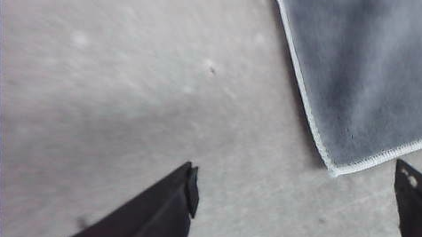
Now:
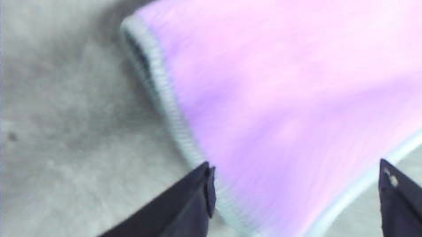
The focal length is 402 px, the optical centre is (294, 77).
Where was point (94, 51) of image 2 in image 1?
[260, 39]
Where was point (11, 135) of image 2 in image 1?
[212, 69]
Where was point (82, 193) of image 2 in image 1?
[237, 113]
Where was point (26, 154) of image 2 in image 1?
[216, 81]
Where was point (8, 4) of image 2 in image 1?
[226, 7]
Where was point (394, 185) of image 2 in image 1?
on the gripper
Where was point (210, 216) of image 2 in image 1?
on the gripper
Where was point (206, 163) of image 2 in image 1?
on the gripper
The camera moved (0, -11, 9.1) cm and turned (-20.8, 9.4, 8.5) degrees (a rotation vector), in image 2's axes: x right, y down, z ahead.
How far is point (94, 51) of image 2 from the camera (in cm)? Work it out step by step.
Match in image 1: (260, 39)
Lens distortion: small
With the camera's turn undone = (260, 39) rotated by (20.8, -9.4, -8.5) degrees = (166, -112)
Shift in y = -112 - 51 = -163 px
Pixels from centre = -112 - 77 = -189 px
Depth = (focal length · move down - pixels from centre · move ahead) / shift = (402 · (-11) - (-189) · 9.1) / (-163) = (-4422 - (-1719.9)) / (-163) = -2702.1 / (-163) = 16.6 cm
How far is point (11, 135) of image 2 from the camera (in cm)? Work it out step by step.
Match in image 1: (212, 69)
Lens distortion: small
With the camera's turn undone = (212, 69) rotated by (20.8, -9.4, -8.5) degrees = (119, -69)
Shift in y = -69 - 135 = -204 px
Pixels from centre = -69 - 77 = -146 px
Depth = (focal length · move down - pixels from centre · move ahead) / shift = (402 · (-11) - (-146) · 9.1) / (-204) = (-4422 - (-1328.6)) / (-204) = -3093.4 / (-204) = 15.2 cm
